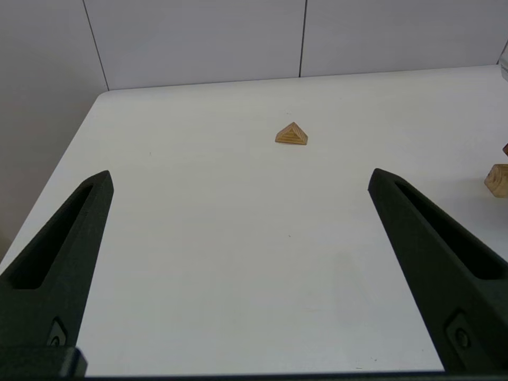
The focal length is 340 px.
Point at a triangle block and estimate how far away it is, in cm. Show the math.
Position in the image: (292, 135)
Edges: (279, 131), (306, 134)
Span in pixels = √((306 − 279)² + (134 − 131)²) = 27 px
Real span ≈ 4.0 cm
Distance from the camera = focal length × real span / span in pixels = 340 × 4.0 / 27 = 50.4 cm
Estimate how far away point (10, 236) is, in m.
1.055
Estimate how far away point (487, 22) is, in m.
0.643
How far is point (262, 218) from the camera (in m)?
0.403
